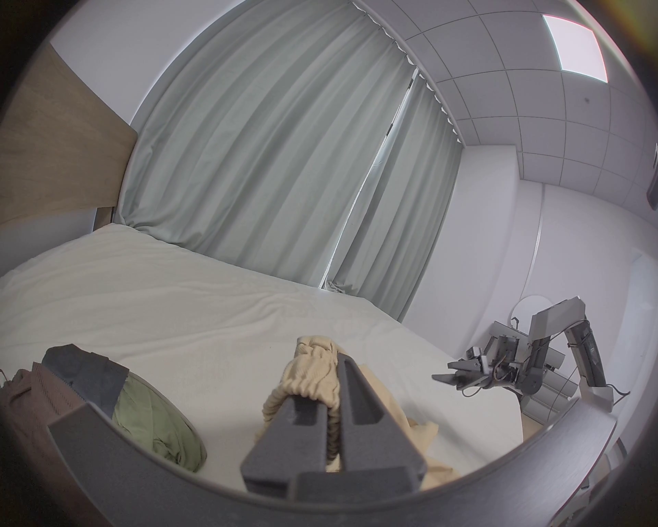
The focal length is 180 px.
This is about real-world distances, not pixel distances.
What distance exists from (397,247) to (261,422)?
179.3cm

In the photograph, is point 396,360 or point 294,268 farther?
point 294,268

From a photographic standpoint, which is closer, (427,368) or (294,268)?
(427,368)

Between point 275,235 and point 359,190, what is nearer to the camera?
point 275,235

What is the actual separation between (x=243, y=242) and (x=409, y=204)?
1514 millimetres

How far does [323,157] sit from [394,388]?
1.265 m

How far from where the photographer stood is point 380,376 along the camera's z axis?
0.502 m

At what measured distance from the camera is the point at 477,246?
1710mm

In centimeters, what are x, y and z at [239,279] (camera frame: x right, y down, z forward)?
(-43.7, 7.6, 81.4)

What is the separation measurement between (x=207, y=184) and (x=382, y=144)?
1348mm

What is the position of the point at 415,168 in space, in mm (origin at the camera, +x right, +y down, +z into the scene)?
(869, -952, 1548)

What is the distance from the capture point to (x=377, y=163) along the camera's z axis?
1312 mm

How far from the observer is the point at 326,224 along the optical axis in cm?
125.2

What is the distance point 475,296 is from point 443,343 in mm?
664

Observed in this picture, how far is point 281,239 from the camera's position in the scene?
1.126 metres

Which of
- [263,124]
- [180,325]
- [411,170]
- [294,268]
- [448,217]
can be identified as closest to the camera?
[180,325]

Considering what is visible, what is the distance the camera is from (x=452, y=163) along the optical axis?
1847 mm

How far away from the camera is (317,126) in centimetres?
99.0

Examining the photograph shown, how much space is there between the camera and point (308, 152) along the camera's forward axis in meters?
1.013

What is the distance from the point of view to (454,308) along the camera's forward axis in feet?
5.788

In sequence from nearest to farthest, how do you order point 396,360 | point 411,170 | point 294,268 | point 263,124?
point 396,360, point 263,124, point 294,268, point 411,170

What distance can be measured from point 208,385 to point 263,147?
3.691 ft

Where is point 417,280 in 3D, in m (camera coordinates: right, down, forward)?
(1.113, 0.207, 2.080)
